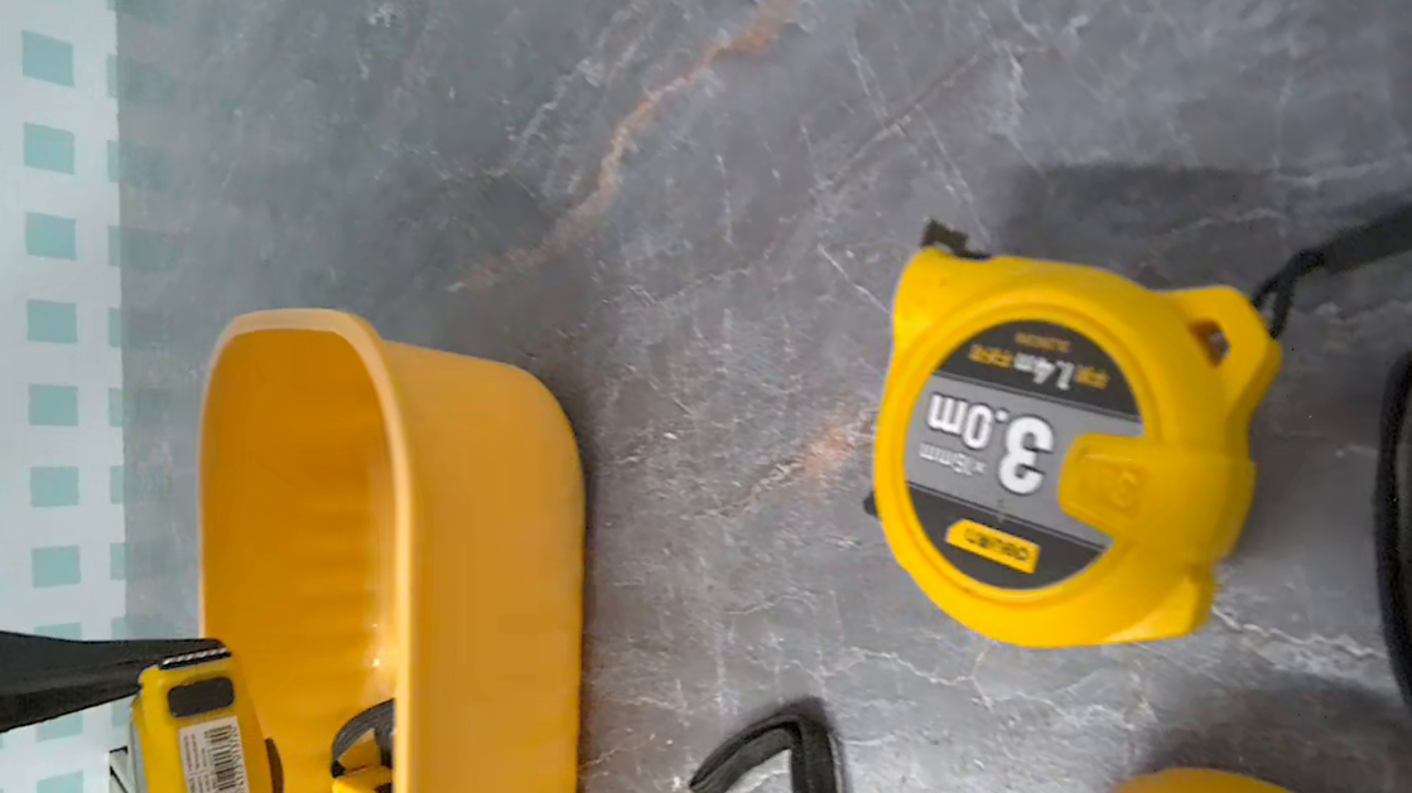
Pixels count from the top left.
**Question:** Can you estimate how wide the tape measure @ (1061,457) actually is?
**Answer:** 5.9 cm.

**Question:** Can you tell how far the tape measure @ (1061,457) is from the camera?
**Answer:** 13.1 cm.

